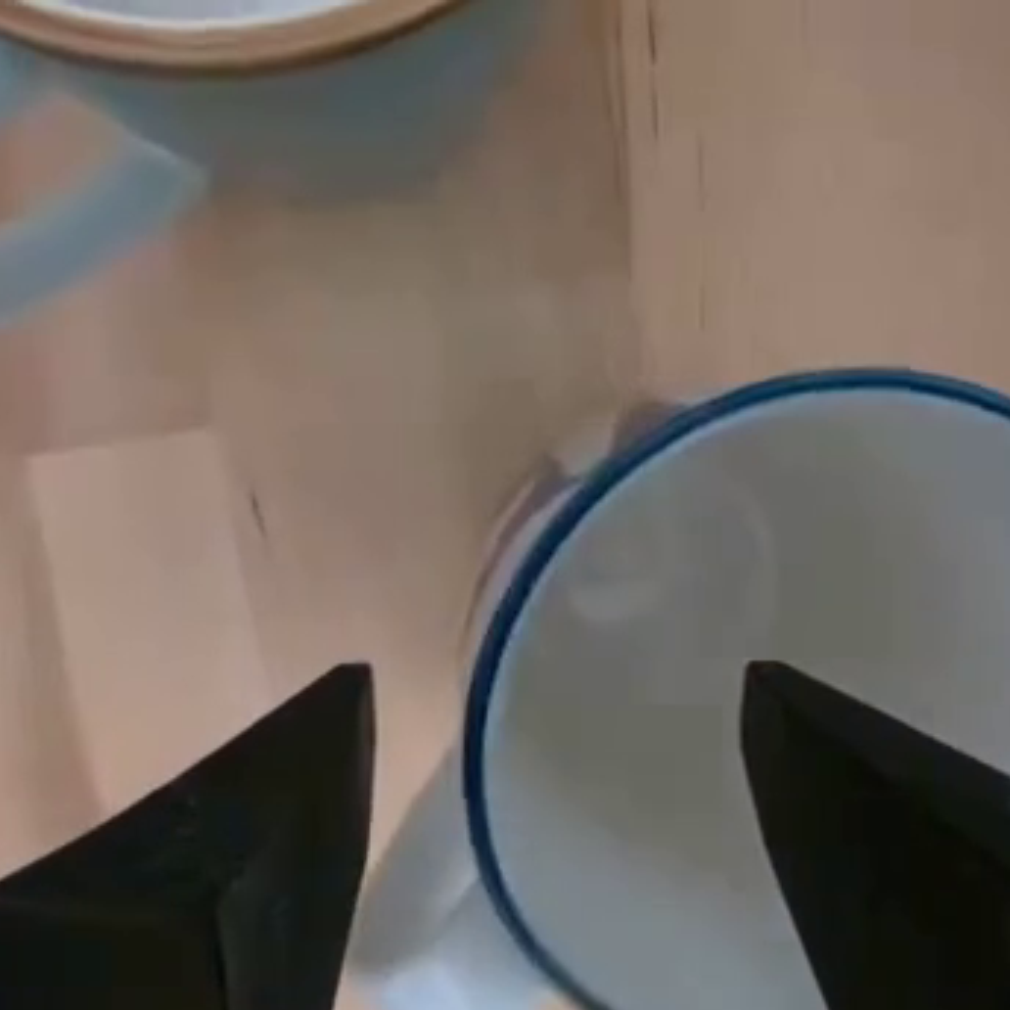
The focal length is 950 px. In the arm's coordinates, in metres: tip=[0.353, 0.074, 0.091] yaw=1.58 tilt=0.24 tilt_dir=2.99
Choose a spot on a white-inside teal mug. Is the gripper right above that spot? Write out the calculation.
White-inside teal mug: pixel (333, 121)
Spot straight below the gripper: (511, 561)
Gap right in the image ≈ -0.038 m
Gap up in the image ≈ 0.092 m
Image right, in the arm's axes = (cos(yaw), sin(yaw)) = (cos(1.58), sin(1.58)) = (-0.009, 1.000)
Image up, in the arm's axes = (-sin(yaw), cos(yaw)) = (-1.000, -0.009)
Move = gap right × image right + gap up × image up = -0.038 × (-0.009, 1.000) + 0.092 × (-1.000, -0.009) = (-0.092, -0.039) m
Target = tip + move = (0.353, 0.074) + (-0.092, -0.039) = (0.261, 0.035) m
Length of the move = √((-0.092)² + (-0.039)²) = 0.100 m
Lined up (within 0.02 m)? 0.100 ≥ 0.02, so no
